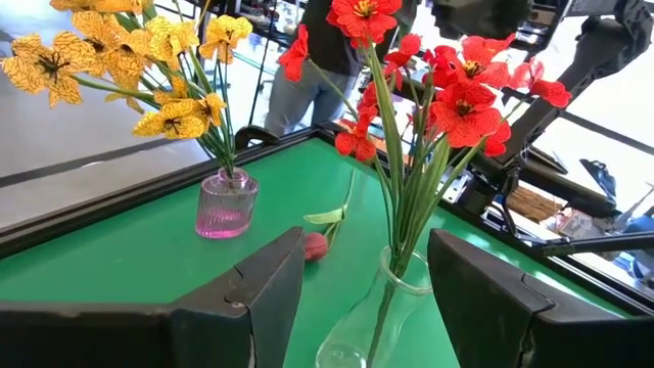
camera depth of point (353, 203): 22.5 in
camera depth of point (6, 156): 63.8 in
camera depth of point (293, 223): 18.7 in
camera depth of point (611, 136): 115.8 in
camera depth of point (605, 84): 113.7 in
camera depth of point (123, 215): 15.1 in
